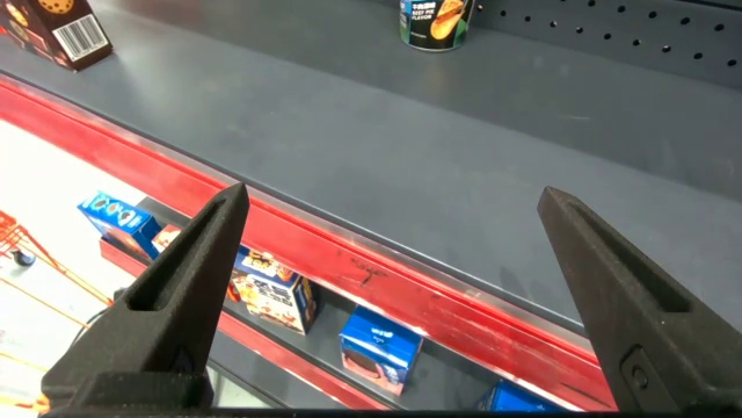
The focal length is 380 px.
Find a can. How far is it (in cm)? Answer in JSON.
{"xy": [434, 19], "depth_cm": 37.5}
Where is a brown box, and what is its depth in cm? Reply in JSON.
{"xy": [52, 27], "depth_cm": 33.2}
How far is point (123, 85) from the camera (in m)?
0.36
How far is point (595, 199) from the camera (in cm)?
28.8
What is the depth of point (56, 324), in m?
1.14
